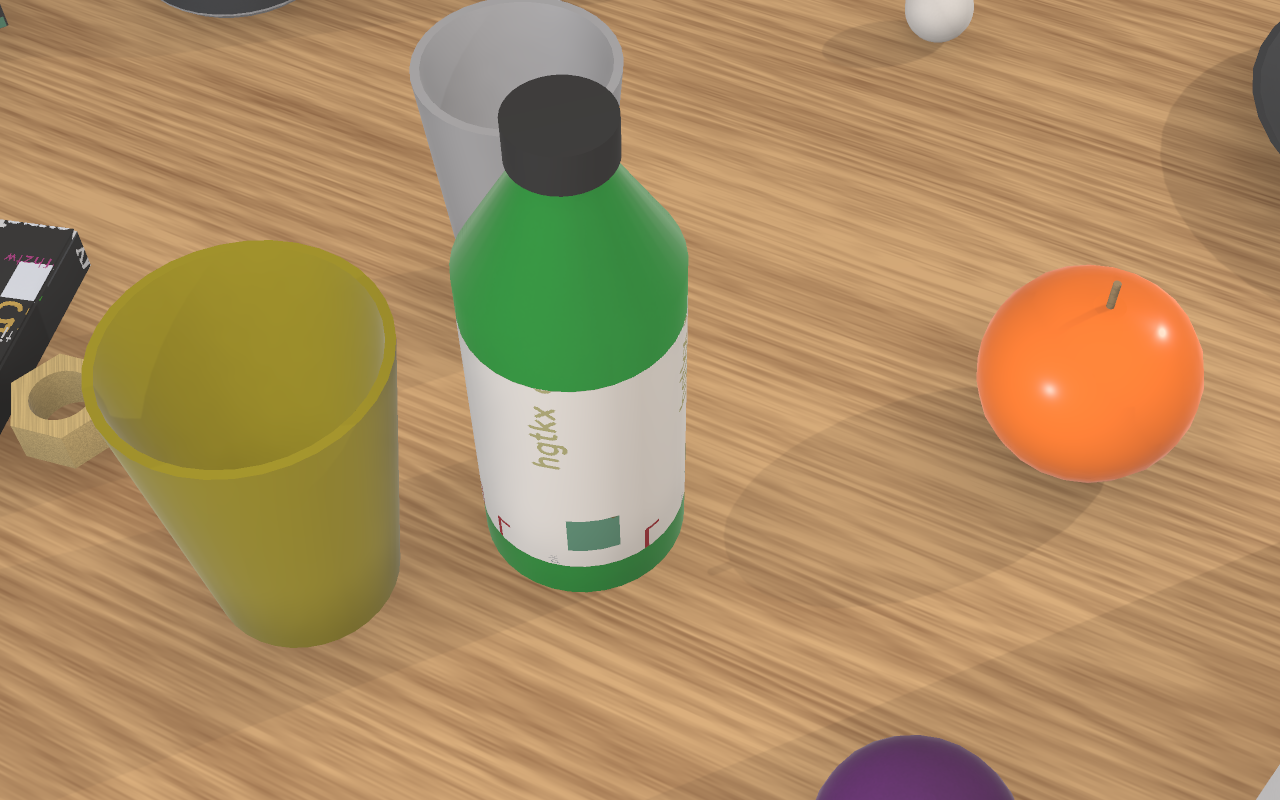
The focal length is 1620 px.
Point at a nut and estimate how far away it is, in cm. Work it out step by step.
Location: (42, 402)
Edges: (39, 366), (68, 466)
Size in the image = √((68 − 39)² + (466 − 366)²) = 104 px
Real size ≈ 3.6 cm
Depth = focal length × real size / size in the image = 1620 × 3.6 / 104 = 56.1 cm
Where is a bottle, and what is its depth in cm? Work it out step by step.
Location: (574, 345)
Edges: (458, 333), (686, 333)
Size in the image = 686 − 458 = 228 px
Real size ≈ 6.2 cm
Depth = focal length × real size / size in the image = 1620 × 6.2 / 228 = 44.1 cm
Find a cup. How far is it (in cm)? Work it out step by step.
Location: (255, 397)
Edges: (170, 262), (395, 584)
Size in the image = √((395 − 170)² + (584 − 262)²) = 393 px
Real size ≈ 12.0 cm
Depth = focal length × real size / size in the image = 1620 × 12.0 / 393 = 49.5 cm
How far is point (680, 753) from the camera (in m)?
0.473
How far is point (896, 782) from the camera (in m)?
0.408
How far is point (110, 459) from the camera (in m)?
0.542
